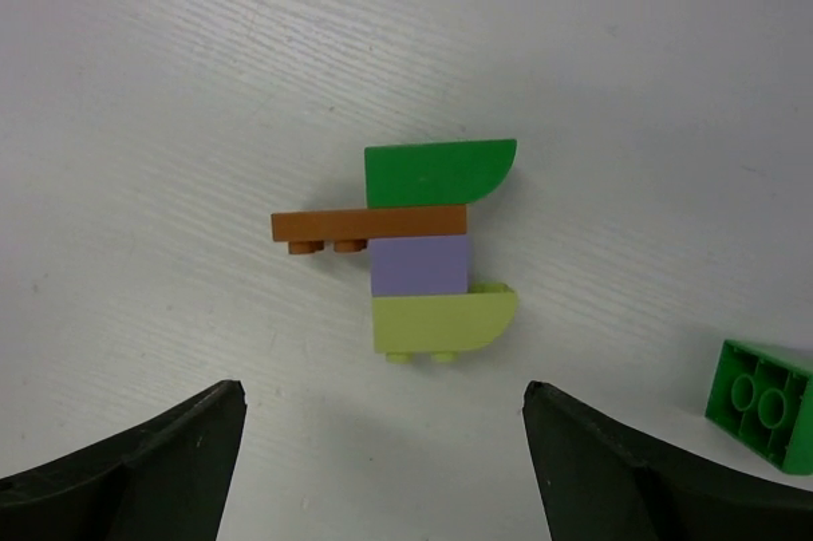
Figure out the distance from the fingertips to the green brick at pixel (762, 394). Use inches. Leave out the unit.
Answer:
5.2
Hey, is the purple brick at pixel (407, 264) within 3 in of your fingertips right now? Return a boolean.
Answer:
True
